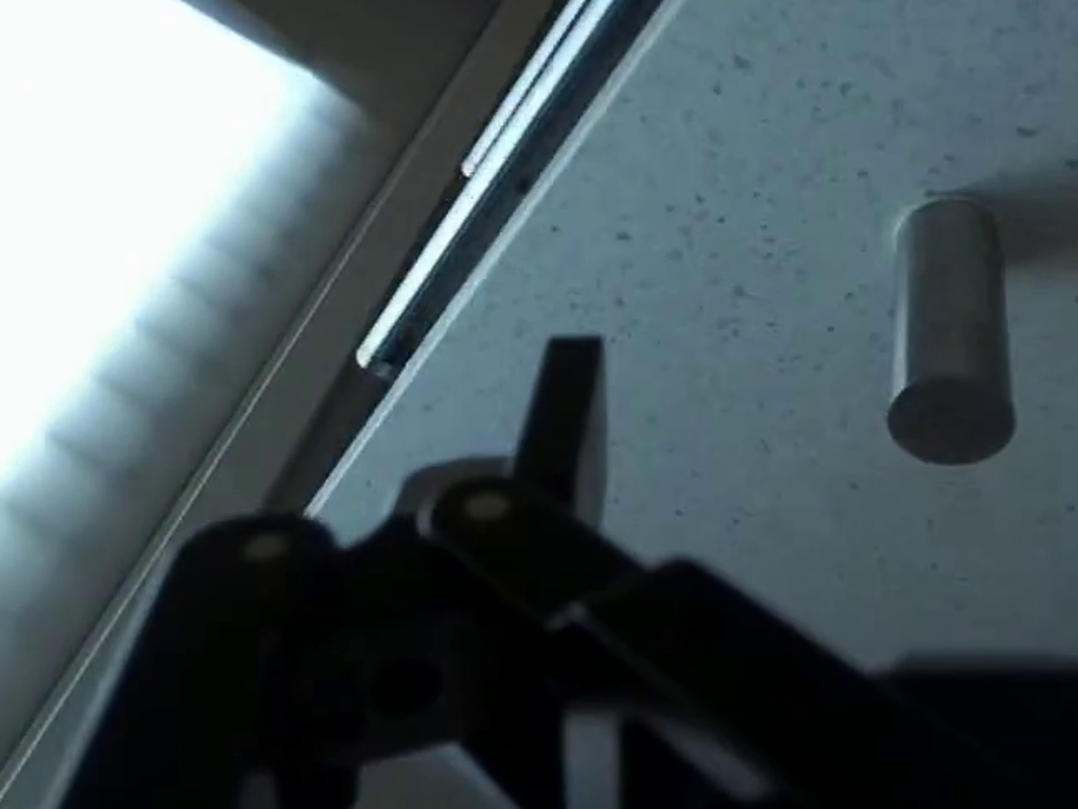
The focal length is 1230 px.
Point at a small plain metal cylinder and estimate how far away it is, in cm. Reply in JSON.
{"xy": [950, 408], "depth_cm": 31.0}
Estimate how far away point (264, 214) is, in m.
0.927
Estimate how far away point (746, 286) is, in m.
0.399
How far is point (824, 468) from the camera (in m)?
0.442
